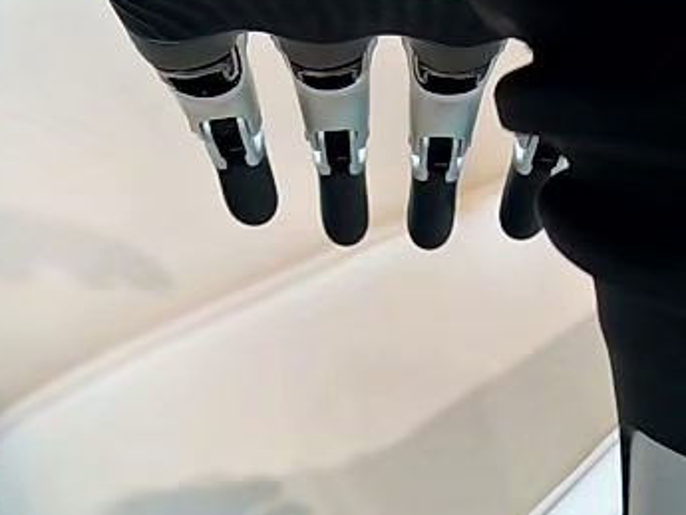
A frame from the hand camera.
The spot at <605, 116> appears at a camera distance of 6 centimeters.
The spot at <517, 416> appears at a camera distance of 35 centimeters.
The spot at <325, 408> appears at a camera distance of 29 centimeters.
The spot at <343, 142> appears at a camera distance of 17 centimeters.
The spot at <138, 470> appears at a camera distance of 26 centimeters.
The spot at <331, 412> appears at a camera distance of 30 centimeters.
